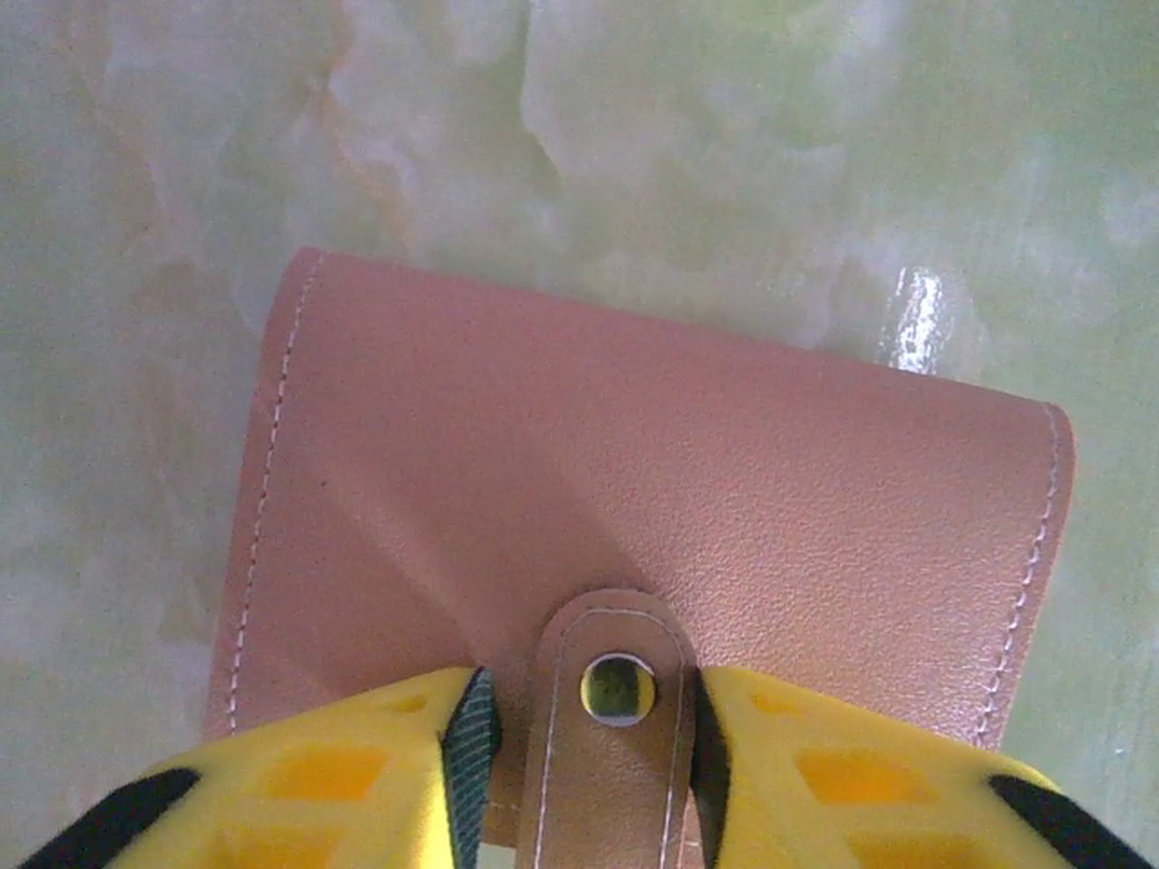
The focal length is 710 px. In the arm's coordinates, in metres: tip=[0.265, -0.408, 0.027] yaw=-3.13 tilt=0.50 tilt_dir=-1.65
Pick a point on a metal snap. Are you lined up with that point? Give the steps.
Metal snap: pixel (620, 688)
Spot straight below the gripper: (587, 656)
Error right in the picture ~ 0.004 m
Error up in the picture ~ -0.001 m
Picture right, in the arm's axes = (cos(yaw), sin(yaw)) = (cos(-3.13), sin(-3.13)) = (-1.000, -0.012)
Picture up, in the arm's axes = (-sin(yaw), cos(yaw)) = (0.012, -1.000)
Move = error right * picture right + error up * picture up = 0.004 * (-1.000, -0.012) + (-0.001) * (0.012, -1.000) = (-0.004, 0.001) m
New position = tip + move = (0.265, -0.408) + (-0.004, 0.001) = (0.261, -0.407) m
Distance to move = sqrt((-0.004)**2 + 0.001**2) = 0.004 m
Lined up (within 0.02 m)? 0.004 < 0.02, so yes
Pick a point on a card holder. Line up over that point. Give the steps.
Card holder: pixel (652, 489)
Spot straight below the gripper: (587, 656)
Error right in the picture ~ 0.008 m
Error up in the picture ~ 0.023 m
Picture right, in the arm's axes = (cos(yaw), sin(yaw)) = (cos(-3.13), sin(-3.13)) = (-1.000, -0.012)
Picture up, in the arm's axes = (-sin(yaw), cos(yaw)) = (0.012, -1.000)
Move = error right * picture right + error up * picture up = 0.008 * (-1.000, -0.012) + 0.023 * (0.012, -1.000) = (-0.008, -0.023) m
New position = tip + move = (0.265, -0.408) + (-0.008, -0.023) = (0.257, -0.431) m
Distance to move = sqrt((-0.008)**2 + (-0.023)**2) = 0.024 m
Lined up to begin with (within 0.02 m)? 0.024 >= 0.02, so no
